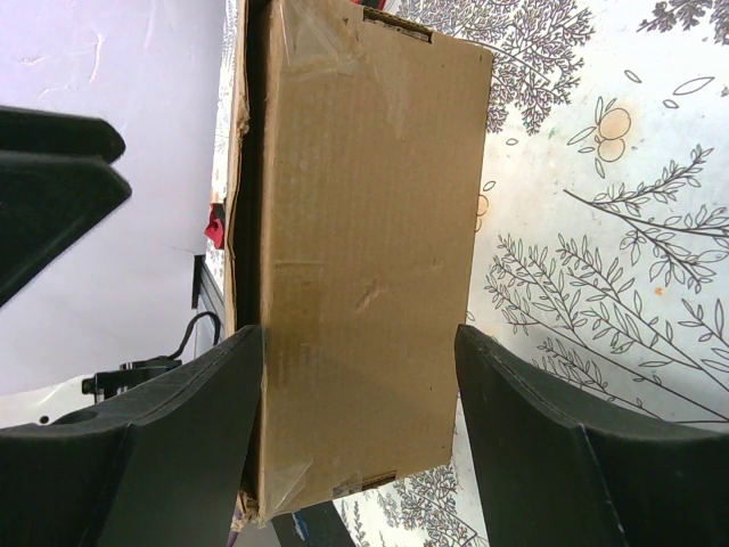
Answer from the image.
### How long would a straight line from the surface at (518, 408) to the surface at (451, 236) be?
10.3 cm.

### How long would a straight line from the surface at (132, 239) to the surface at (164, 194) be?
8.4 cm.

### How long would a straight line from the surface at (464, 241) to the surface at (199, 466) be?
13.4 cm.

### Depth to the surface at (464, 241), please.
18.8 cm.

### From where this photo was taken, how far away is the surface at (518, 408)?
8.9 cm.

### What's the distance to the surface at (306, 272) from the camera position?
15.0 cm.

